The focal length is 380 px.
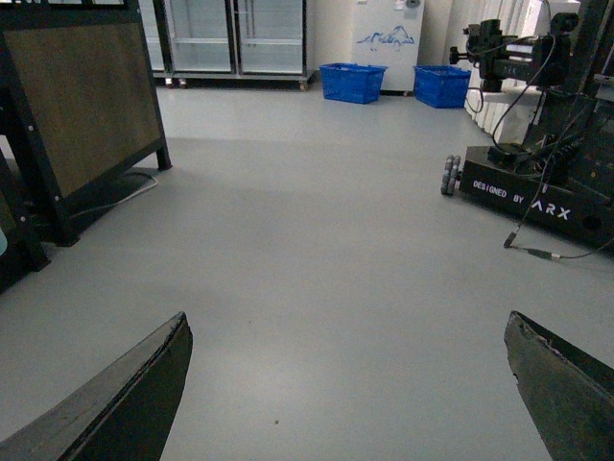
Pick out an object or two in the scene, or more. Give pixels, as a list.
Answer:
- dark panelled stand [82,115]

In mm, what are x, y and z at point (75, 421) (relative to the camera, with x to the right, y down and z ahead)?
(-39, 31, 64)

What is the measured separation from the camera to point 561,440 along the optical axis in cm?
8.0

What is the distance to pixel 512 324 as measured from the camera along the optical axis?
97mm

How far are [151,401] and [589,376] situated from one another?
0.088m

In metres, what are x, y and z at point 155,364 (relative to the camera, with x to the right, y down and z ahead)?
(-0.032, 0.027, 0.080)

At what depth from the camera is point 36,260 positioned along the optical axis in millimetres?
1034

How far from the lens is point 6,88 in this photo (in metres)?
0.931

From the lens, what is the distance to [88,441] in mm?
62

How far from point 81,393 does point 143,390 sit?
0.44 inches

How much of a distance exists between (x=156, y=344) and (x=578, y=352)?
0.091 metres

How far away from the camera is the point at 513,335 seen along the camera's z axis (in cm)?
9.4

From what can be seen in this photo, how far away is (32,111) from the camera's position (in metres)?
0.995

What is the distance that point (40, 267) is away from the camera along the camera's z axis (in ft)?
3.445
